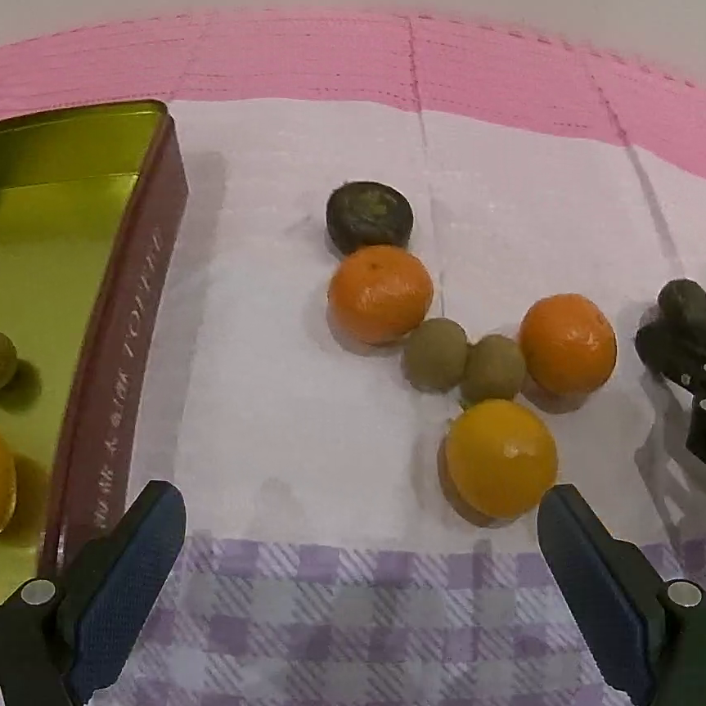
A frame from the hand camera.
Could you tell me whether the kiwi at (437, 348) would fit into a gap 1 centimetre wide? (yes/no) no
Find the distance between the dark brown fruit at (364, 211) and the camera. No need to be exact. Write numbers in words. twenty-one centimetres
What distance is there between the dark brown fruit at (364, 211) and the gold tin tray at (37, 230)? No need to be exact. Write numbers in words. seventeen centimetres
